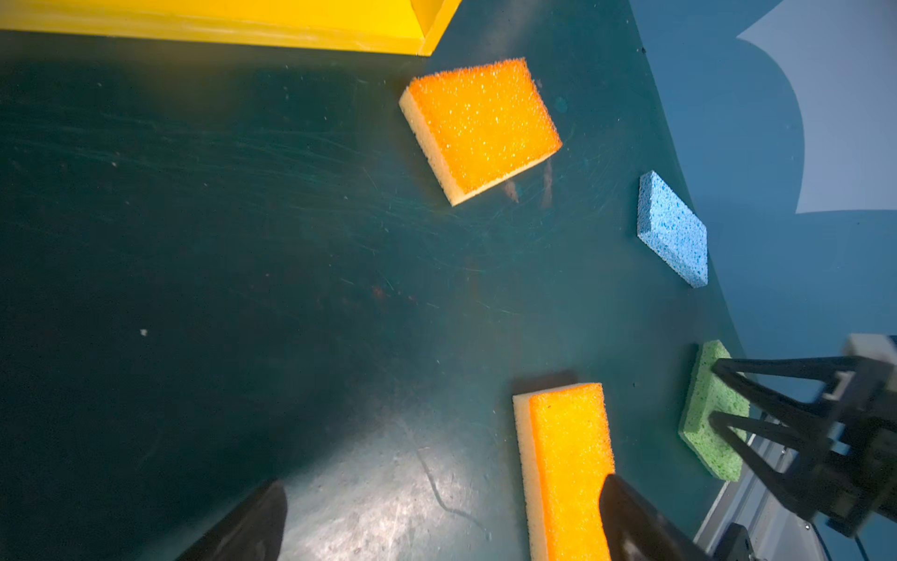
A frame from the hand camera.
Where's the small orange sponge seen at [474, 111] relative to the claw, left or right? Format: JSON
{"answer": "right"}
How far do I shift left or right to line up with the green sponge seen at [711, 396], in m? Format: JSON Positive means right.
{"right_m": 0.268}
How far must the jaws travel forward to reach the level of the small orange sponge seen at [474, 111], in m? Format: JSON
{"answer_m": 0.173}
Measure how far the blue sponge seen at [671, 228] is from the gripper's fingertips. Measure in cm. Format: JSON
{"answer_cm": 36.3}
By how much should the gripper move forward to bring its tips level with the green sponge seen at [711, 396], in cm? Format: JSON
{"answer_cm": 17.4}
